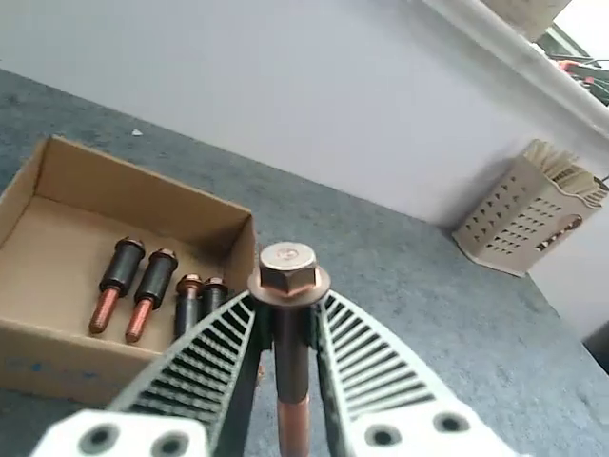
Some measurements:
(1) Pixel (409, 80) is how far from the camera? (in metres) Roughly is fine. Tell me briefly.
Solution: Around 0.50 metres.
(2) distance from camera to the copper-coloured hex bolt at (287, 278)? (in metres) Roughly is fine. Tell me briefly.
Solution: Looks like 0.11 metres.
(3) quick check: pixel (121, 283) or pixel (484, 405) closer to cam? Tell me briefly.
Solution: Pixel (121, 283) is closer.
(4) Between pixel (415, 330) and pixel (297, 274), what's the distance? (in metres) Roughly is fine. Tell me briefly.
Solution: approx 0.36 metres
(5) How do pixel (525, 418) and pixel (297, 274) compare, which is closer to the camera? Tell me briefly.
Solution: Pixel (297, 274), it seems.
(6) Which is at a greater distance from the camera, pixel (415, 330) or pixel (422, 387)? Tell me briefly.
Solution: I think pixel (415, 330).
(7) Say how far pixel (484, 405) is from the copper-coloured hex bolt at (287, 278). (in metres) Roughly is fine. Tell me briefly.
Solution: Just about 0.38 metres.
